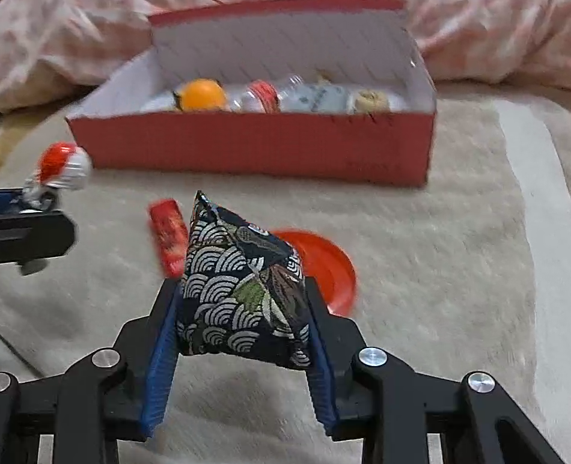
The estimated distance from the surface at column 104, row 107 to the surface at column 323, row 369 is 0.32m.
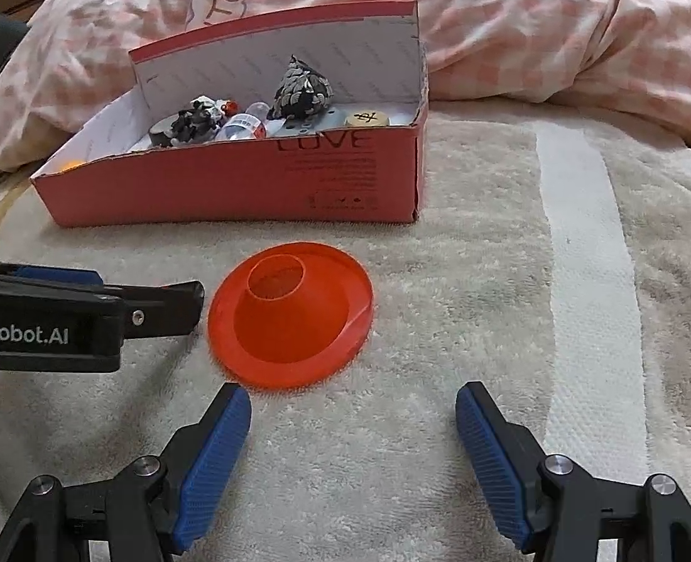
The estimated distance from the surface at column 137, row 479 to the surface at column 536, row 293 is 0.16m.
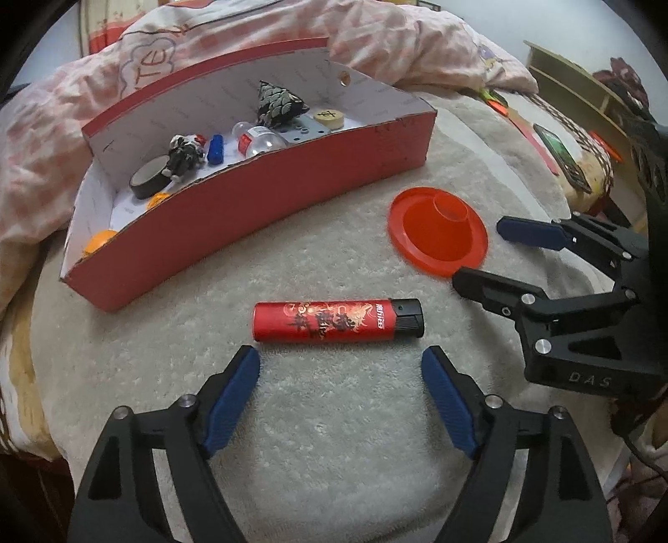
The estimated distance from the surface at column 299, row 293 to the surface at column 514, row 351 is 0.13m.
